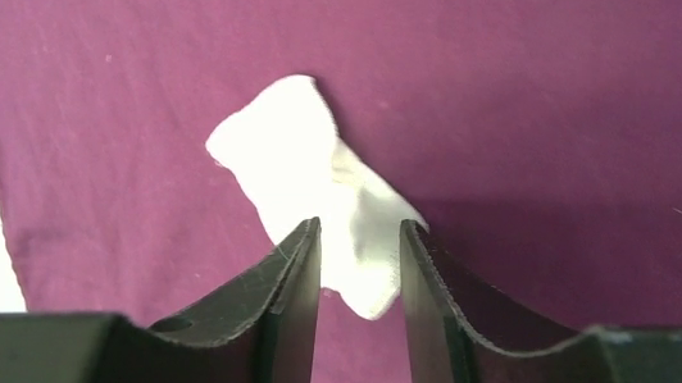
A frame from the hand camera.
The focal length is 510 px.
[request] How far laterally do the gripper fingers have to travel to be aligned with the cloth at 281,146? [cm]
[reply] left: 2.6
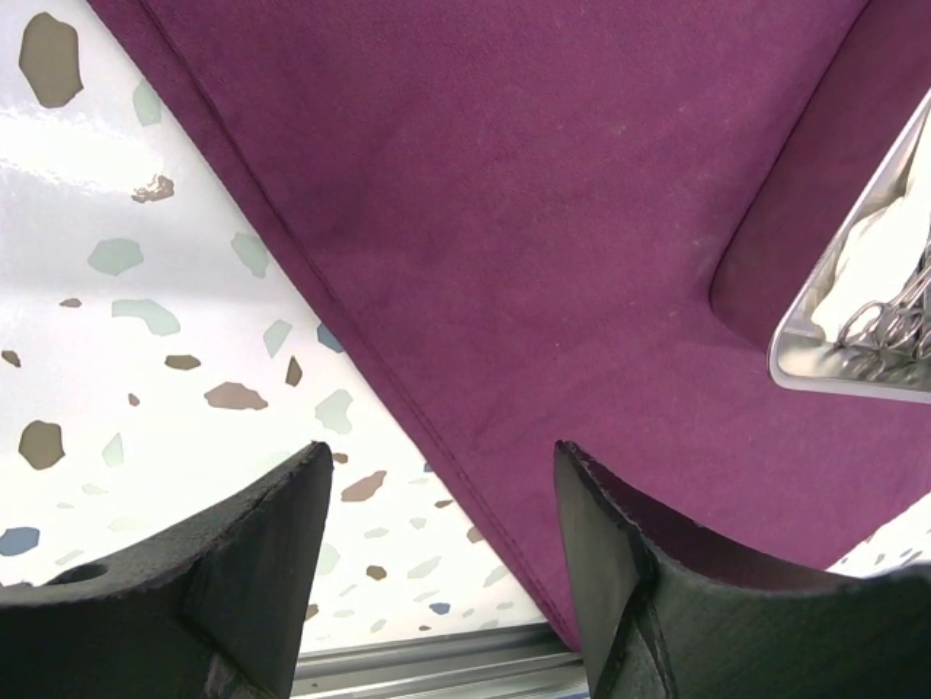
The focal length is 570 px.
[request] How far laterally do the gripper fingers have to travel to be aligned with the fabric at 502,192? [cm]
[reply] right: 1.8
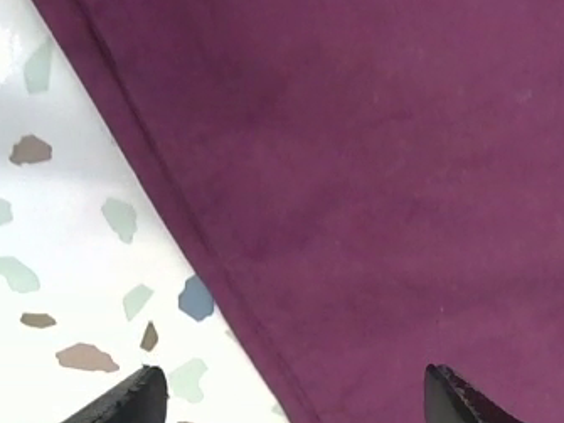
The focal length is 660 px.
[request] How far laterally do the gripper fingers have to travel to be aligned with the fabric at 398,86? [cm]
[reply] right: 2.9
